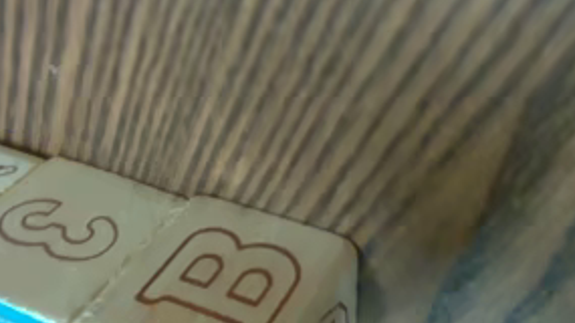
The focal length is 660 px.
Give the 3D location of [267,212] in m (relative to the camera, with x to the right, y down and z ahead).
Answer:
(-0.003, 0.008, 0.104)

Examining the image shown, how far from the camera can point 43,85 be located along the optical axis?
0.11m

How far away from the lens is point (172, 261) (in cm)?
9.8

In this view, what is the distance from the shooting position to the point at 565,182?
0.08 m

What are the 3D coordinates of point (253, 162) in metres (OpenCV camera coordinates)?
(-0.005, 0.000, 0.099)

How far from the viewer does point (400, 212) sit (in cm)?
9.0

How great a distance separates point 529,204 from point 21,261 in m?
0.07

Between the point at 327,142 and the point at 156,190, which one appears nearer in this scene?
the point at 327,142

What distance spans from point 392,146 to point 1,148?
77 mm

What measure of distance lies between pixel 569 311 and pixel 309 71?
0.158 ft

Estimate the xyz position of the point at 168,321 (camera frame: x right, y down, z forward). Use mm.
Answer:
(-16, 22, 89)

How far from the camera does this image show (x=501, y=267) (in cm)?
8.7

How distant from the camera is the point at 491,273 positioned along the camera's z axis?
0.09m

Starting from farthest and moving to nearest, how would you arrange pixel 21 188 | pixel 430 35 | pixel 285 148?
pixel 21 188
pixel 285 148
pixel 430 35

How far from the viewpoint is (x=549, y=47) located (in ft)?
0.22

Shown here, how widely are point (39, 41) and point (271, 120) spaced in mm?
41

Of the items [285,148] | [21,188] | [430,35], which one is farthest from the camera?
[21,188]

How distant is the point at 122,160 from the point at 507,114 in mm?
66

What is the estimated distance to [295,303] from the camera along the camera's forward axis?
0.09 meters

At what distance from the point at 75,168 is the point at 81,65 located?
0.02 meters

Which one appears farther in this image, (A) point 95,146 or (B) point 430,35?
(A) point 95,146

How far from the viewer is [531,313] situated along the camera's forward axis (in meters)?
0.09

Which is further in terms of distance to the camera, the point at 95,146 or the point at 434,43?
the point at 95,146
